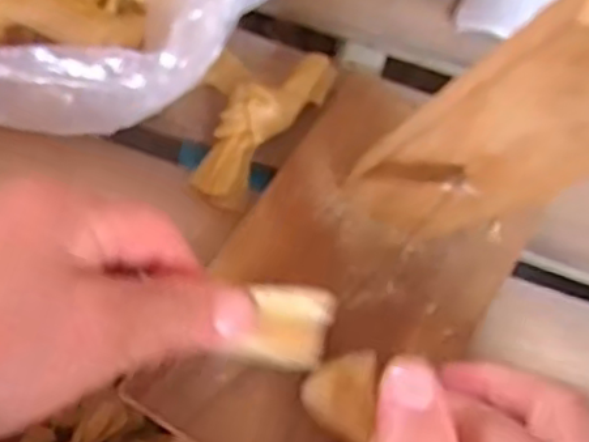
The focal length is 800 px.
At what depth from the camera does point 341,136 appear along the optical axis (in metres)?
0.35

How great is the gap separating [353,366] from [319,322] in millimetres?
24

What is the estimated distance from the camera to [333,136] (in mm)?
350

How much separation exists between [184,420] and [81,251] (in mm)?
104

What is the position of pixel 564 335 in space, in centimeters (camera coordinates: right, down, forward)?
(11.3, 4.9, 36.8)

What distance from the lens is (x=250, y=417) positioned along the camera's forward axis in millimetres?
305

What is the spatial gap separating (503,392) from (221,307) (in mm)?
111

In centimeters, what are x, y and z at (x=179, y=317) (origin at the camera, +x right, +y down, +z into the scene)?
(-3.5, 2.9, 24.0)

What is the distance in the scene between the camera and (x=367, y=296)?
1.087 ft

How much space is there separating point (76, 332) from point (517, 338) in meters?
0.21

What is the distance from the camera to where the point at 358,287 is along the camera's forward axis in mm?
332

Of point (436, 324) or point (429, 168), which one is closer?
point (429, 168)

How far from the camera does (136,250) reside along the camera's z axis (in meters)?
0.24

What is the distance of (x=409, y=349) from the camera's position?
12.95 inches

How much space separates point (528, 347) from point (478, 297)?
0.107 ft

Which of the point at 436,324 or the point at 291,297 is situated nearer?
the point at 291,297

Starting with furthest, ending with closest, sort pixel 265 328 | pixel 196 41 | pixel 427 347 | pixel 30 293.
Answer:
pixel 427 347 > pixel 196 41 > pixel 265 328 > pixel 30 293

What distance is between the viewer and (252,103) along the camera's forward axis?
33.1cm

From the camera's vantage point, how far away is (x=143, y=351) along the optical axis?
228 millimetres

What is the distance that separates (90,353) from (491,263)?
0.628ft

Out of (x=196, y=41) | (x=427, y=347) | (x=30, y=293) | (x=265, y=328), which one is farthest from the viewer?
(x=427, y=347)

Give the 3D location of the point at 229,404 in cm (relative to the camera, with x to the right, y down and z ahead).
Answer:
(-2.6, 7.0, 30.4)
